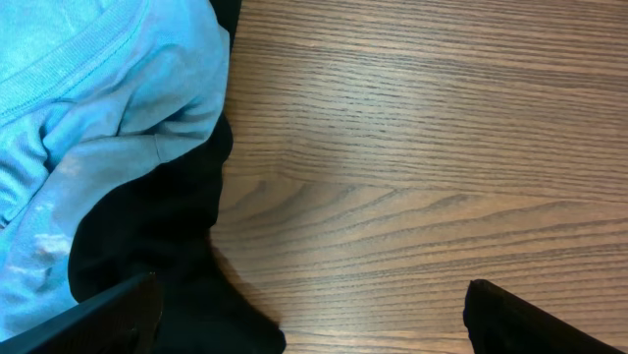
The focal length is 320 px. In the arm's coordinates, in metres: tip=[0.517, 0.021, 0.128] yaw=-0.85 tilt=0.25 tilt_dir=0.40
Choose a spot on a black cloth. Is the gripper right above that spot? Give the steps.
Black cloth: at (142, 234)
Going straight down, the gripper lands at: (298, 185)
Gap right in the picture ≈ -0.097 m
Gap up in the picture ≈ -0.024 m
Picture right, in the arm's axes = (cos(yaw), sin(yaw)) = (cos(-0.85), sin(-0.85)) = (0.660, -0.751)
Picture up, in the arm's axes = (-sin(yaw), cos(yaw)) = (0.751, 0.660)
Move = gap right × picture right + gap up × picture up = -0.097 × (0.660, -0.751) + (-0.024) × (0.751, 0.660) = (-0.082, 0.057) m
Goal = tip + move = (0.517, 0.021) + (-0.082, 0.057) = (0.435, 0.078) m
Distance to move = √((-0.082)² + 0.057²) = 0.100 m
Lined up (within 0.02 m)? 0.100 ≥ 0.02, so no
